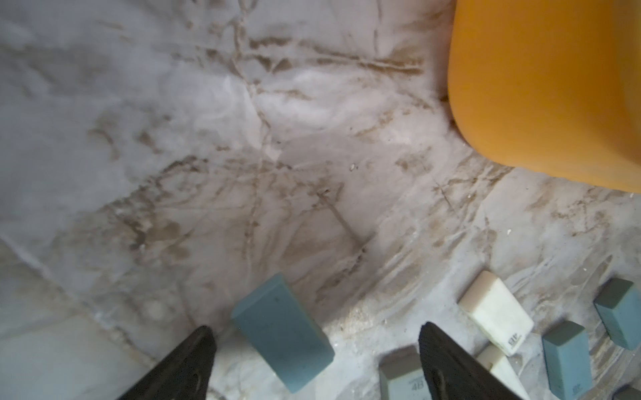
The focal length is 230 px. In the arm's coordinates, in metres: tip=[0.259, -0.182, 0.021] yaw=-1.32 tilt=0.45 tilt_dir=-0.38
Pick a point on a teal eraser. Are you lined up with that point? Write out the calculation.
Teal eraser: at (281, 329)
Going straight down, the gripper lands at: (316, 332)
Offset right in the image ≈ -0.015 m
Offset up in the image ≈ 0.003 m
Image right, in the arm's axes = (cos(yaw), sin(yaw)) = (cos(-1.32), sin(-1.32)) = (0.248, -0.969)
Image up, in the arm's axes = (-sin(yaw), cos(yaw)) = (0.969, 0.248)
Move = offset right * image right + offset up * image up = -0.015 * (0.248, -0.969) + 0.003 * (0.969, 0.248) = (-0.001, 0.015) m
Target = tip + move = (0.259, -0.182) + (-0.001, 0.015) = (0.258, -0.167) m
Length of the move = sqrt((-0.001)^2 + 0.015^2) = 0.015 m
Lined up (within 0.02 m)? 0.015 < 0.02, so yes
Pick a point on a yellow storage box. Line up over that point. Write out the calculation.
Yellow storage box: at (555, 86)
Going straight down, the gripper lands at: (316, 332)
Offset right in the image ≈ 0.061 m
Offset up in the image ≈ 0.086 m
Image right, in the arm's axes = (cos(yaw), sin(yaw)) = (cos(-1.32), sin(-1.32)) = (0.248, -0.969)
Image up, in the arm's axes = (-sin(yaw), cos(yaw)) = (0.969, 0.248)
Move = offset right * image right + offset up * image up = 0.061 * (0.248, -0.969) + 0.086 * (0.969, 0.248) = (0.098, -0.038) m
Target = tip + move = (0.259, -0.182) + (0.098, -0.038) = (0.357, -0.220) m
Length of the move = sqrt(0.098^2 + (-0.038)^2) = 0.105 m
Lined up already (within 0.02 m)? 0.105 >= 0.02, so no
